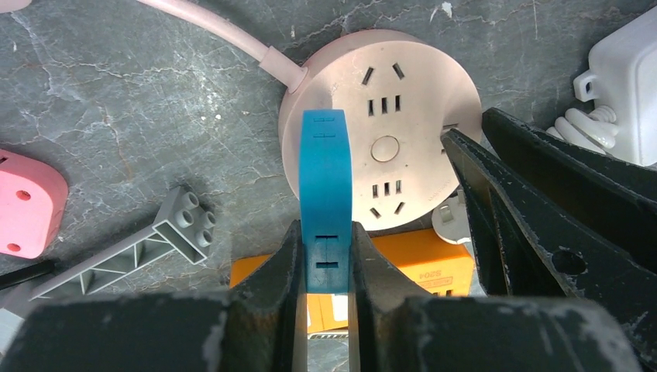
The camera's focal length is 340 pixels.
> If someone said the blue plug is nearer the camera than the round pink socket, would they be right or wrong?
right
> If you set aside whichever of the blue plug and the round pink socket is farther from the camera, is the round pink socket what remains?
no
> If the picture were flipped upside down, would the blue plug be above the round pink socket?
yes
